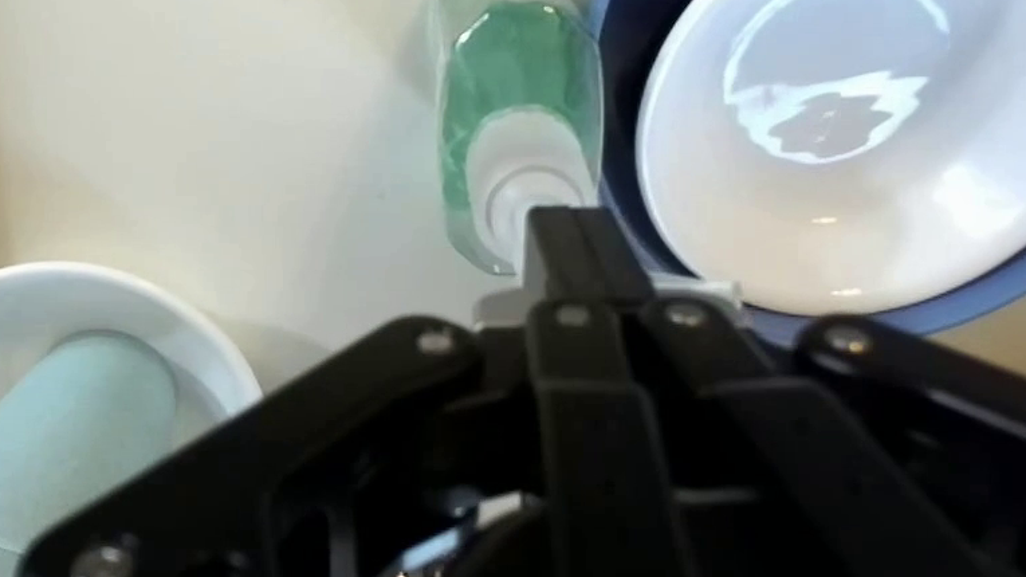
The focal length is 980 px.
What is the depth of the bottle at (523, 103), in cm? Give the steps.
Physical size ≈ 3.9 cm
Opposite edges: (439, 109), (600, 98)
Apparent size = sqrt((600 - 439)^2 + (109 - 98)^2) = 161 px
Distance from the camera = focal length * physical size / apparent size = 980 * 3.9 / 161 = 23.7 cm
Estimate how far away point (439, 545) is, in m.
0.118
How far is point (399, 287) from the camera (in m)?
0.379
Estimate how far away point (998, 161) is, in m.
0.305
